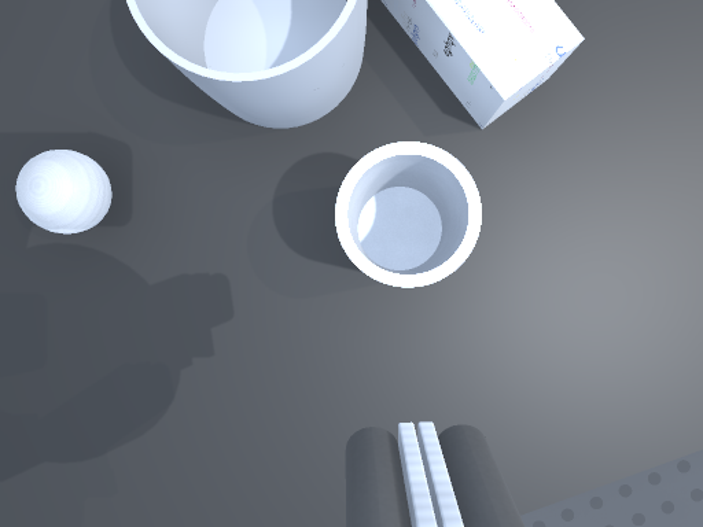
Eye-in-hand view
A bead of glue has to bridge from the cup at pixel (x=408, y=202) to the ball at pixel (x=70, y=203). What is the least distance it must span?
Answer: 11.5 cm.
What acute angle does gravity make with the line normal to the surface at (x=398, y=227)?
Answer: 0°.
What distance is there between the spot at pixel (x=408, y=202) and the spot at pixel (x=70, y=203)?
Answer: 15.5 cm.
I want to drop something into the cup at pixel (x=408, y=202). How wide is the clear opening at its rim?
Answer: 4.2 cm.
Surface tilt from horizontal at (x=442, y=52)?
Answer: 90°.
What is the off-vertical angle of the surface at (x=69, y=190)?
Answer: 53°.
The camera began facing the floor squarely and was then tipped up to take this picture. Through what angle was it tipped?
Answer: 3°.
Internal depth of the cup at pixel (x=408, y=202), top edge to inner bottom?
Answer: 7.3 cm.
